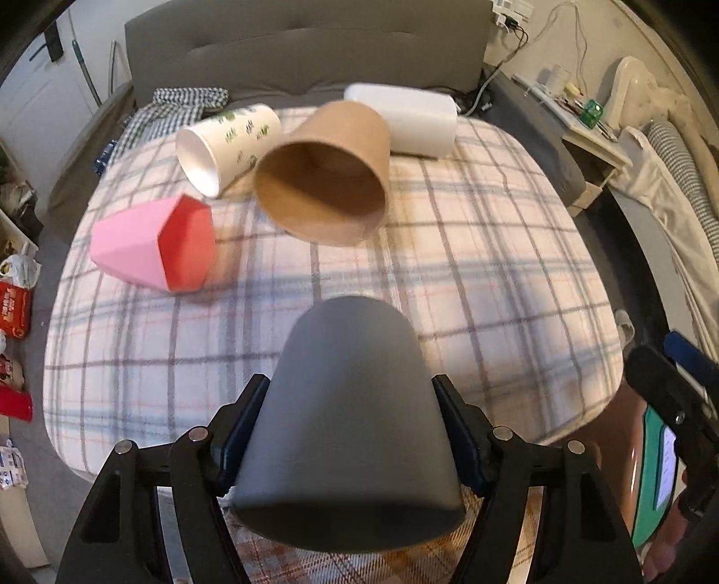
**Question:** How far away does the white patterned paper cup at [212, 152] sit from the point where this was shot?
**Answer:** 16.2 cm.

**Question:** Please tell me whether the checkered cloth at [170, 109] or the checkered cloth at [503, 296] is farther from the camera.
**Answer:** The farther one is the checkered cloth at [170, 109].

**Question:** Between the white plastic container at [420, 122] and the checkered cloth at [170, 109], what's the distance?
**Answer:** ~77.9 cm

